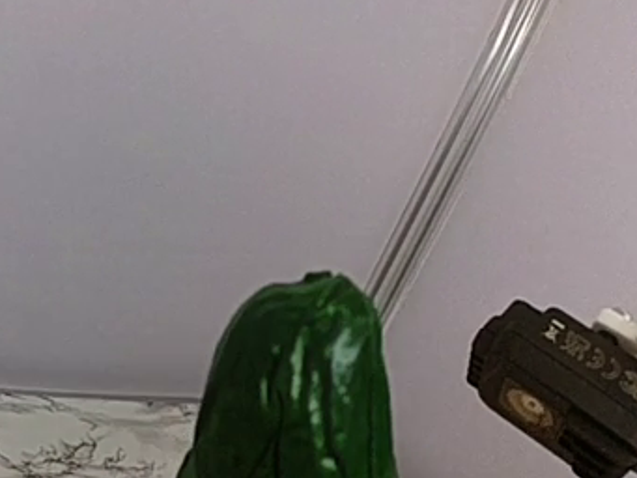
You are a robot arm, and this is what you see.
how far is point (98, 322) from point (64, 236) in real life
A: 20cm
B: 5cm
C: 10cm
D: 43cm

C

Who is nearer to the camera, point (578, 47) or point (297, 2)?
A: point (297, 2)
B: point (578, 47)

A

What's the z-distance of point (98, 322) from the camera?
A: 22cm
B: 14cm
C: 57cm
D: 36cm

C

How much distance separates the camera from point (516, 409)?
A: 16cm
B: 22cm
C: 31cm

A

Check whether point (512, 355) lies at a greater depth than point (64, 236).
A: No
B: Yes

A

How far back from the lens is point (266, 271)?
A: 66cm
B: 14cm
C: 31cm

A

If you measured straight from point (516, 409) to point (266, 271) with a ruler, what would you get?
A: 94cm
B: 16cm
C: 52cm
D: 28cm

C

